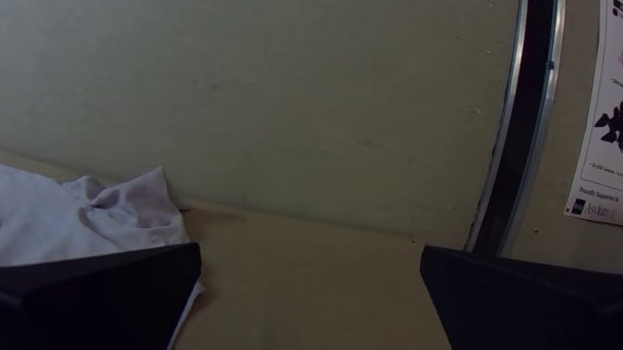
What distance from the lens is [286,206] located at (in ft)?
1.893

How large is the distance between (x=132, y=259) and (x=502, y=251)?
0.687 metres

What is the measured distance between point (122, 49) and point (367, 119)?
0.431 m

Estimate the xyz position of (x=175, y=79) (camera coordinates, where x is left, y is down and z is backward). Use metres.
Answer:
(0.220, -0.154, -0.526)

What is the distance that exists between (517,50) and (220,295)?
0.610m

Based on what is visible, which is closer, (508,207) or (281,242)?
(281,242)

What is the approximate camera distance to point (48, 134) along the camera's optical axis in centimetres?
53.2

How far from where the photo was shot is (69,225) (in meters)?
0.339

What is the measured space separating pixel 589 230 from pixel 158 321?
870 millimetres

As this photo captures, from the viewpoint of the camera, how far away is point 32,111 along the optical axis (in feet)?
1.705

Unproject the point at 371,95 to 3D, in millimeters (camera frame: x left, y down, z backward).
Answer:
(-95, -126, -545)

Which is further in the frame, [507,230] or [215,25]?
[507,230]

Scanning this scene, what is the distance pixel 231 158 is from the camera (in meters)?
0.557

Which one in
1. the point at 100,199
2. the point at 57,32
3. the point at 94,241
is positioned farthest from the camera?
the point at 57,32

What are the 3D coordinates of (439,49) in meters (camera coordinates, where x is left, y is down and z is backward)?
(-0.212, -0.208, -0.532)

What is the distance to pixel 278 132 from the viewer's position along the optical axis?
1.811ft

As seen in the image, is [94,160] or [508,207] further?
[508,207]

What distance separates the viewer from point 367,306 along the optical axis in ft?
1.160

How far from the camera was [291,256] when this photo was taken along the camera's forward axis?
435mm

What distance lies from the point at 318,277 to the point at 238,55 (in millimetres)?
354

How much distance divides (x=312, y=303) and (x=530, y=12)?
24.28 inches

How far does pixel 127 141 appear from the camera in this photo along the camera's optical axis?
21.39 inches

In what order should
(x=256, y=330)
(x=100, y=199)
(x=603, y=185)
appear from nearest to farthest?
(x=256, y=330)
(x=100, y=199)
(x=603, y=185)
